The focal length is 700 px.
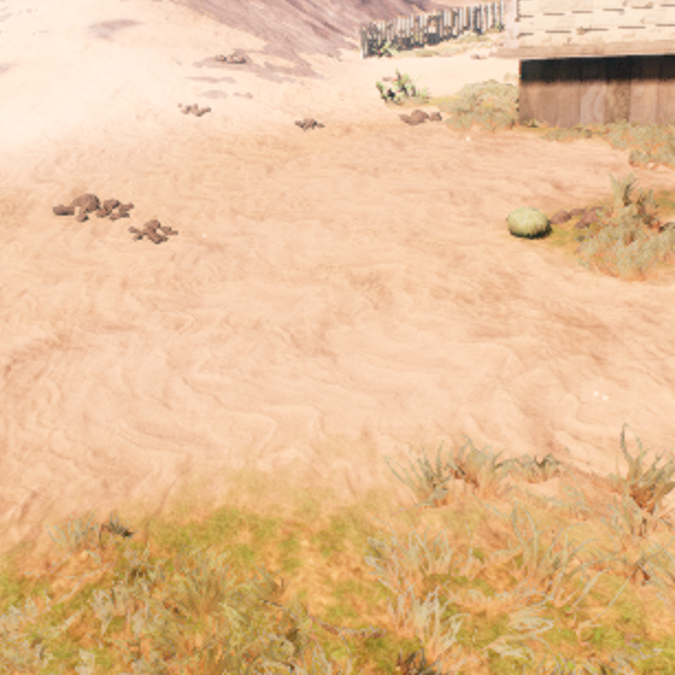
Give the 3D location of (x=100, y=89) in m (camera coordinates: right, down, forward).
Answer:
(-4.06, -4.24, 11.14)

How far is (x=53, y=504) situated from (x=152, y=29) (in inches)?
530

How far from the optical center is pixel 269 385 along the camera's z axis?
392 centimetres

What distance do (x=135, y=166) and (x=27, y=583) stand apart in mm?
6680

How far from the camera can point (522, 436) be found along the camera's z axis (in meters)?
3.39

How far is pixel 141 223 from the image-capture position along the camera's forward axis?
6597 mm

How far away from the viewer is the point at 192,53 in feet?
42.2

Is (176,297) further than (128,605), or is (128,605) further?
(176,297)

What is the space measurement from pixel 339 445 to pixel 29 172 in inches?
262

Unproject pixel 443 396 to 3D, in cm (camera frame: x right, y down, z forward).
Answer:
(50, 27, 370)

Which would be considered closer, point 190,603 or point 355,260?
point 190,603

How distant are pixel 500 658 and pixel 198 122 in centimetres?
951

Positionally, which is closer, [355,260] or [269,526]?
[269,526]

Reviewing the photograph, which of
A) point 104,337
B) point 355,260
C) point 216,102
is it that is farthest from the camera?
point 216,102

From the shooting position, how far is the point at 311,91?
42.4 feet

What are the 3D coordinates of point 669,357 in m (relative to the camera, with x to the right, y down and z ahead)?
(1.69, 0.06, 3.97)

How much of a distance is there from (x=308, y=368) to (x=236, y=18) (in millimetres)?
16289

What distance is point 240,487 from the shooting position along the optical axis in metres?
3.12

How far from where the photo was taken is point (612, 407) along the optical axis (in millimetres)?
3599

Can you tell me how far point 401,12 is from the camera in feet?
90.6

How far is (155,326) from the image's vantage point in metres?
4.58

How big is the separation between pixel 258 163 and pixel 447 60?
36.7ft

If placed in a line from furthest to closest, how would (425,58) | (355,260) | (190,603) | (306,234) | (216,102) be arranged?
(425,58) → (216,102) → (306,234) → (355,260) → (190,603)
